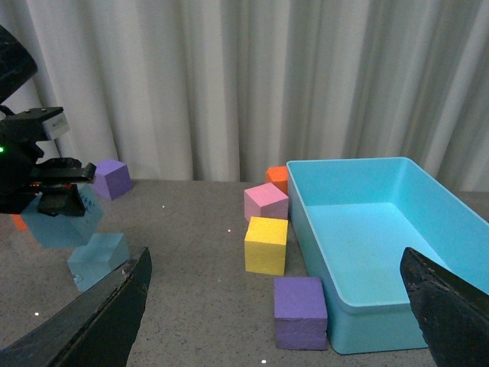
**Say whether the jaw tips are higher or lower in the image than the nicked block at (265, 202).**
The jaw tips are lower in the image.

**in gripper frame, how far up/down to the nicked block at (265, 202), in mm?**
It's 210 millimetres down in the gripper's frame.

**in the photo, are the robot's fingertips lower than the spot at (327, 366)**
No.

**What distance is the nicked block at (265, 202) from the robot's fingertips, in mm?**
The nicked block at (265, 202) is 415 millimetres away.

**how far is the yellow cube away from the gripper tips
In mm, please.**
331 millimetres from the fingertips.

